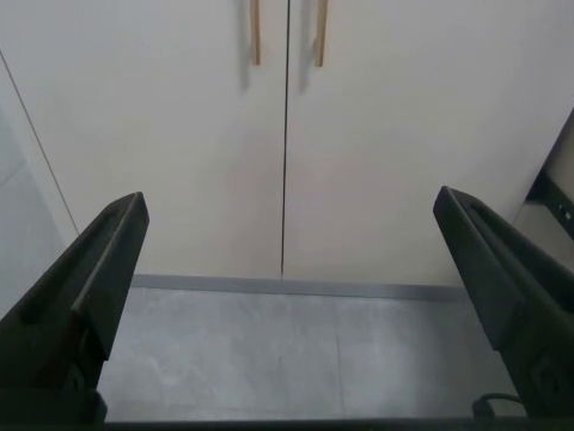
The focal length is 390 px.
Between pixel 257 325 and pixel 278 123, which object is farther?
pixel 257 325

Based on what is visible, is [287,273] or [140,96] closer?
[140,96]

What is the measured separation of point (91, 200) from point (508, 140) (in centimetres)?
71.4

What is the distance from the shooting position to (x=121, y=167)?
25.57 inches

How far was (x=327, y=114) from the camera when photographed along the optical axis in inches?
23.08

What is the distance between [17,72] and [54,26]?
0.332ft

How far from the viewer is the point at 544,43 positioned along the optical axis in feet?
1.701

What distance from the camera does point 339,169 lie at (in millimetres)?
653

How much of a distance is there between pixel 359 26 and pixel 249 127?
209mm

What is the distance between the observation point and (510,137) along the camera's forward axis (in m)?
0.608

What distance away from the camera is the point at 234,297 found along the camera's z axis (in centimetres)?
94.7

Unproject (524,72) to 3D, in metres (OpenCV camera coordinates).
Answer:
(0.321, -0.194, 0.543)

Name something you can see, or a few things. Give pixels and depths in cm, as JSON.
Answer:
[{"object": "cabinet doors", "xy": [278, 132], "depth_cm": 60.9}]

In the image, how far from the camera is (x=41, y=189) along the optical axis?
2.222 ft

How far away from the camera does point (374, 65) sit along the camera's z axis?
0.538m

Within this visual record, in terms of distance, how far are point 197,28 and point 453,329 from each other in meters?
0.803

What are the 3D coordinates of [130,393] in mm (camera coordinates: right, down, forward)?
(-318, 361, 757)

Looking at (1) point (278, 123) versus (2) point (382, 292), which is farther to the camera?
(2) point (382, 292)
